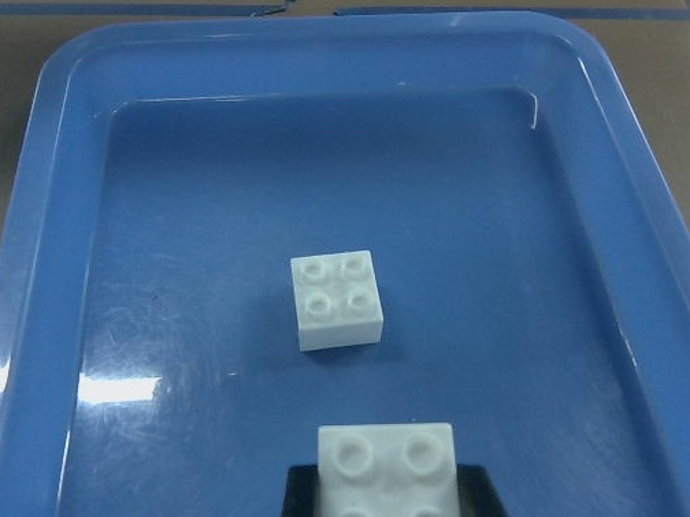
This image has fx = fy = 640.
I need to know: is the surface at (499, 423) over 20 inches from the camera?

Nope.

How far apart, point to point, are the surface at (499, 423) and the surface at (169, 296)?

Around 5.5 inches, point to point.

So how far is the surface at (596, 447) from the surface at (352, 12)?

It comes to 10.5 inches.

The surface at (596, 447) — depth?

About 9.2 inches.

